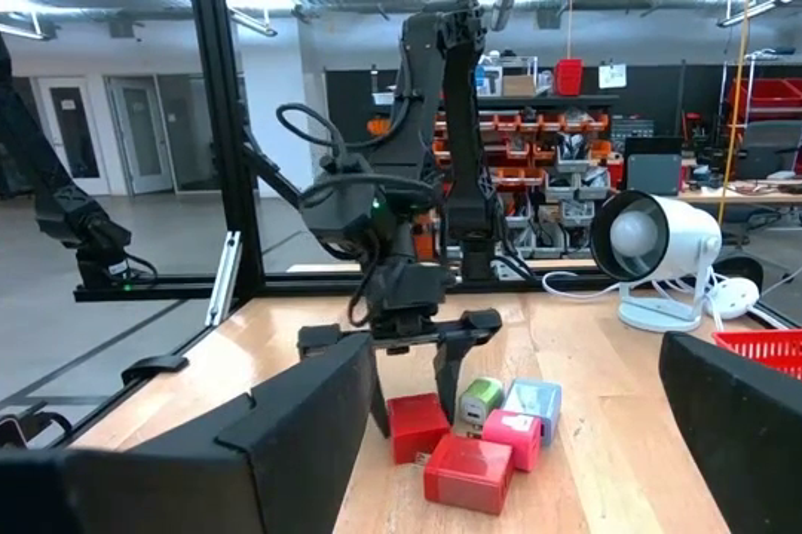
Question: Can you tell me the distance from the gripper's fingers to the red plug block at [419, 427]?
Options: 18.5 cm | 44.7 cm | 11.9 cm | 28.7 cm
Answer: 28.7 cm

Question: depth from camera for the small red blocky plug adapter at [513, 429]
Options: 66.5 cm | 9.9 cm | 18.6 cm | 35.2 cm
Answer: 35.2 cm

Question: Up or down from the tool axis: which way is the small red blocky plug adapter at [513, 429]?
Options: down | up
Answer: down

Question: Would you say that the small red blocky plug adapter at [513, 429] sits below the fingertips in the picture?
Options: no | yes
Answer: yes

